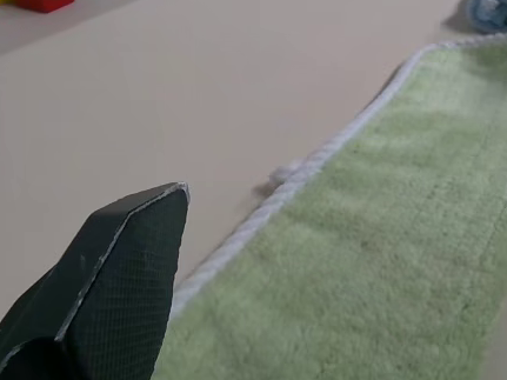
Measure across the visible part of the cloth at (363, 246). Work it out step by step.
Real size ≈ 12.4 cm
Edge pixels: (253, 214), (506, 288)
Size in the image = √((506 - 253)² + (288 - 214)²) = 264 px
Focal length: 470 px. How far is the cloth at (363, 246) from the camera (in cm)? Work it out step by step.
Distance = focal length × real size / size in the image = 470 × 12.4 / 264 = 22.1 cm
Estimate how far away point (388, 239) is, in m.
0.224
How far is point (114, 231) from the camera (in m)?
0.071
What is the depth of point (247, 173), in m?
0.266
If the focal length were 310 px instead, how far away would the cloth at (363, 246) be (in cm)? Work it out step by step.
Distance = focal length × real size / size in the image = 310 × 12.4 / 264 = 14.6 cm
